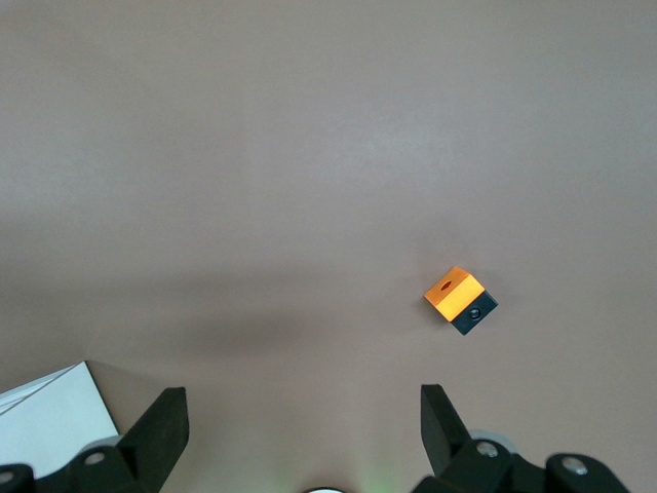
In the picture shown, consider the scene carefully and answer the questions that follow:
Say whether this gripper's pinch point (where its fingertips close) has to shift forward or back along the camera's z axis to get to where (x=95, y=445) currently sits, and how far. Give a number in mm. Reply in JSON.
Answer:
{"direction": "back", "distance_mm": 50}

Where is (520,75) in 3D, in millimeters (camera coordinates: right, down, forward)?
(298, -271, 619)

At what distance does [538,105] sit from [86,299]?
0.806 m

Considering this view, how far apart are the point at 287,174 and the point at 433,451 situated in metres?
0.552

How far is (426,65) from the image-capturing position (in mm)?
617

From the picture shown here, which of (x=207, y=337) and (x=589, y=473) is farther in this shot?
(x=207, y=337)

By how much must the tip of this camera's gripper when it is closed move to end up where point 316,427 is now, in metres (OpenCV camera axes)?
(-0.014, 0.256, 0.532)

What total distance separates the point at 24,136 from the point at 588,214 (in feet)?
3.033

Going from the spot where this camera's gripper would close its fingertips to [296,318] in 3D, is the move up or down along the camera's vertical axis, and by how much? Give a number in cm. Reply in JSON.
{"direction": "down", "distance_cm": 5.9}

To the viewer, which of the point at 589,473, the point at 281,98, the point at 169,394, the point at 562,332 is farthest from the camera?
the point at 562,332

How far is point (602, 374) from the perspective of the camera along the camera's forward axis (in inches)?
26.81

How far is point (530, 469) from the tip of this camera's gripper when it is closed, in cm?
8.7

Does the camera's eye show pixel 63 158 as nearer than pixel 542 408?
Yes

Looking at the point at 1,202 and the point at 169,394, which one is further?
the point at 1,202

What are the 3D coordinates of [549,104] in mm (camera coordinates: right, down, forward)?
(347, -228, 624)

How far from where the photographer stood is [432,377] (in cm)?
68.3

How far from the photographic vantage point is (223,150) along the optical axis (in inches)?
24.99

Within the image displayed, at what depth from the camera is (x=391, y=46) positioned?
61.4 centimetres

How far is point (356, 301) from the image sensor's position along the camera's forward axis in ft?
2.184

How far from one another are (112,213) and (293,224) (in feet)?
0.977

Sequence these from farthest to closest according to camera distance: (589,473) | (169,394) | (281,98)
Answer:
1. (281,98)
2. (169,394)
3. (589,473)

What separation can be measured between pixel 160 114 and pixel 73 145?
0.152m

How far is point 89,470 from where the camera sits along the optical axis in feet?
0.324

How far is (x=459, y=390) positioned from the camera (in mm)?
686

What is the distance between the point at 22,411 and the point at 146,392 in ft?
0.610

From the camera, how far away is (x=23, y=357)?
678 millimetres

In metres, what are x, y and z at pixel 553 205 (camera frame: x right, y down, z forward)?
(0.364, -0.069, 0.644)
